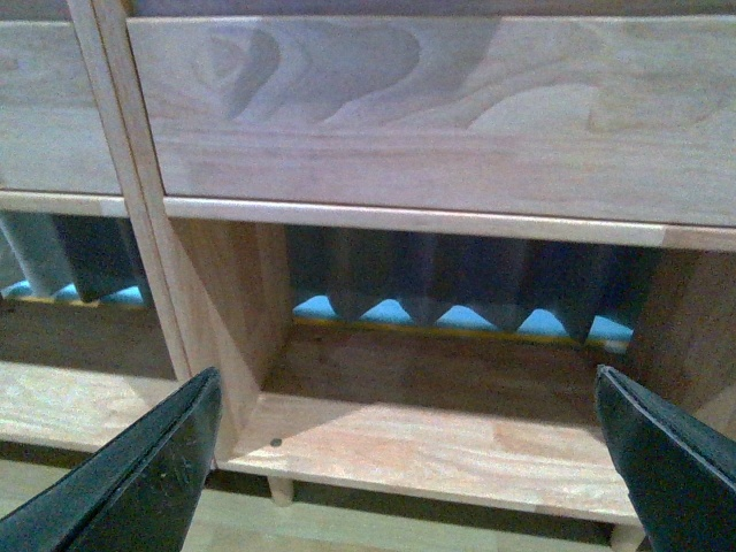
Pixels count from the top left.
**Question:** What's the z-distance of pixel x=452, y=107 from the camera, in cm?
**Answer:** 31.9 cm

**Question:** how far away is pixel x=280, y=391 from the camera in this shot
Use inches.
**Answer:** 26.6 in

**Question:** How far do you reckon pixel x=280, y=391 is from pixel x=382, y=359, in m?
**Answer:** 0.180 m

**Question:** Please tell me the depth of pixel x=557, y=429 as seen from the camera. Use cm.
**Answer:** 63.1 cm

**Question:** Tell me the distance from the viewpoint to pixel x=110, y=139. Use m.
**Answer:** 0.366 m

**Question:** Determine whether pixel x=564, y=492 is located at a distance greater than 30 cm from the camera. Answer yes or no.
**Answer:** Yes

